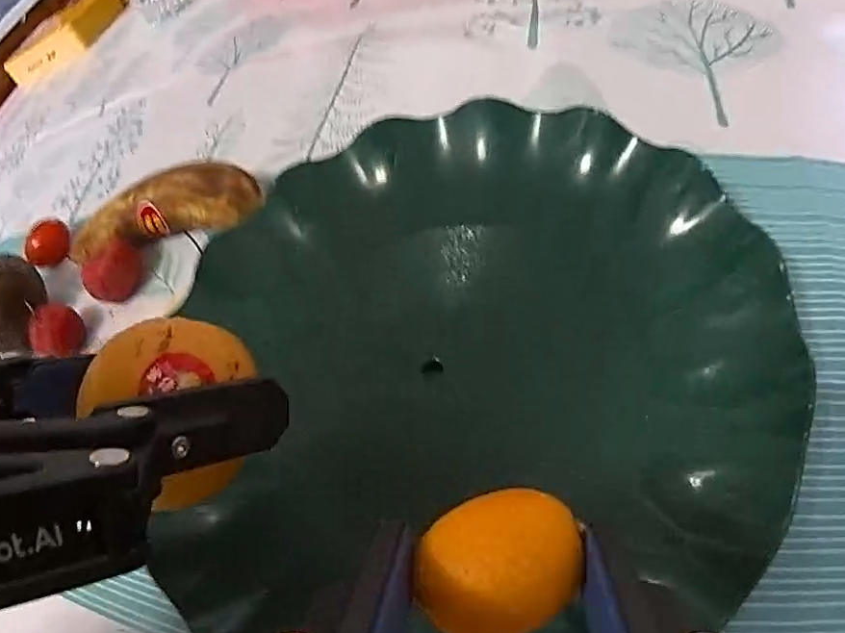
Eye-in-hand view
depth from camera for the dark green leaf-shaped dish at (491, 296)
21.1 centimetres
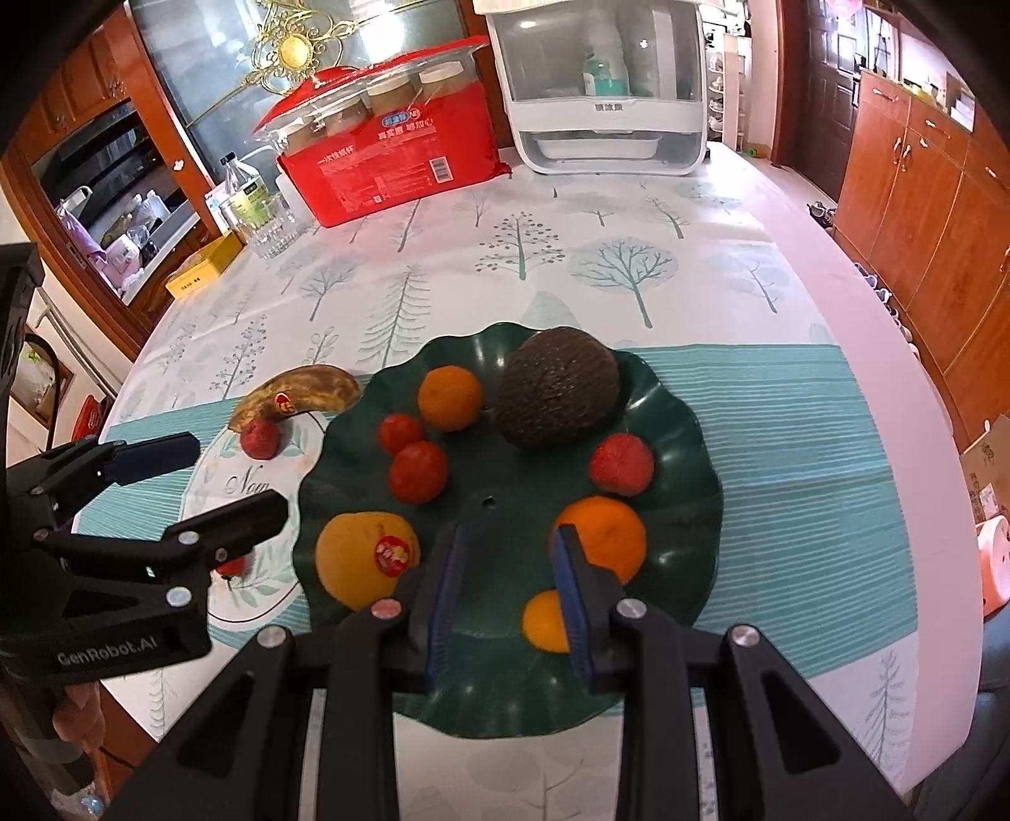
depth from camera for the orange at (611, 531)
16.2 centimetres
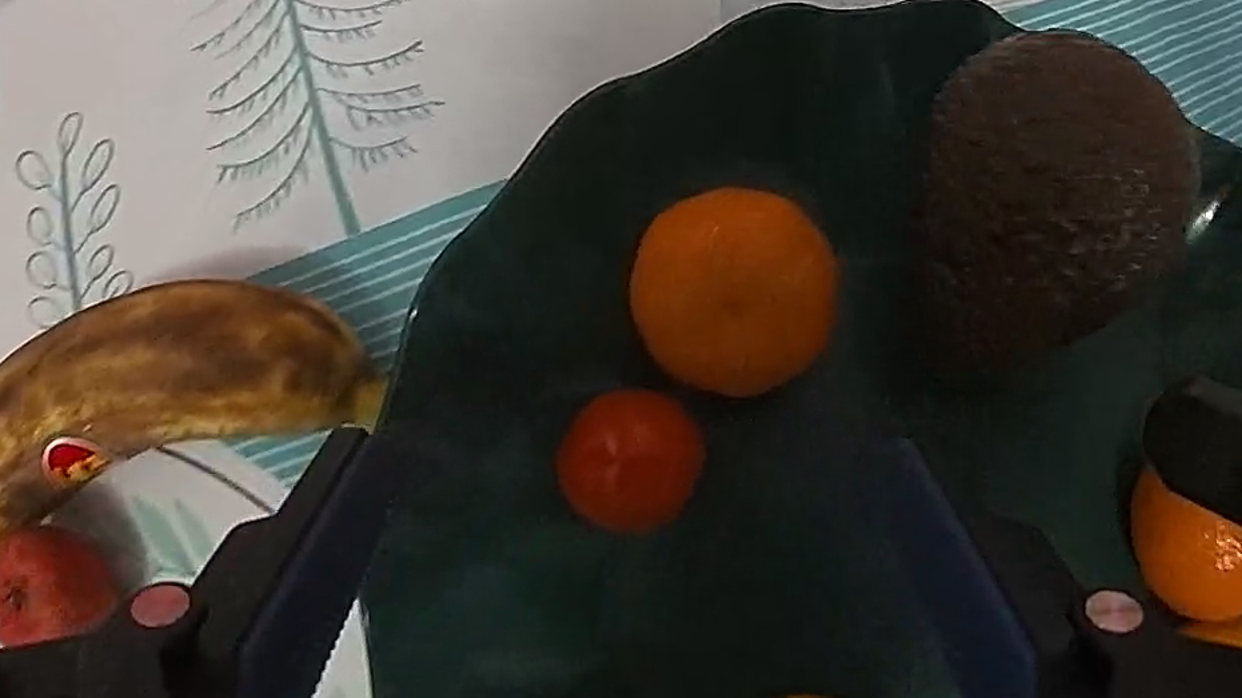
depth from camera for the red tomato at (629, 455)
14.2 centimetres
